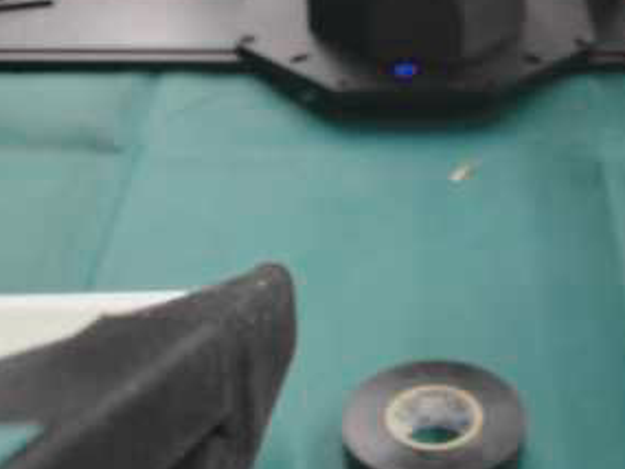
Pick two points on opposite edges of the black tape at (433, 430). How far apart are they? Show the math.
Physical size ≈ 6.7 cm
Edges: (343, 439), (523, 439)
Size in the image = 523 − 343 = 180 px
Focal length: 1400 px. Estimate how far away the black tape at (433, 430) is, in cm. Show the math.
Depth = focal length × physical size / size in the image = 1400 × 6.7 / 180 = 52.1 cm
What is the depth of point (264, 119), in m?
0.765
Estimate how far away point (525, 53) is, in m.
0.799
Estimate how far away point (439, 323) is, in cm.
61.2
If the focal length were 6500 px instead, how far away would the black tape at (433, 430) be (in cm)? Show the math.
Depth = focal length × physical size / size in the image = 6500 × 6.7 / 180 = 241.9 cm
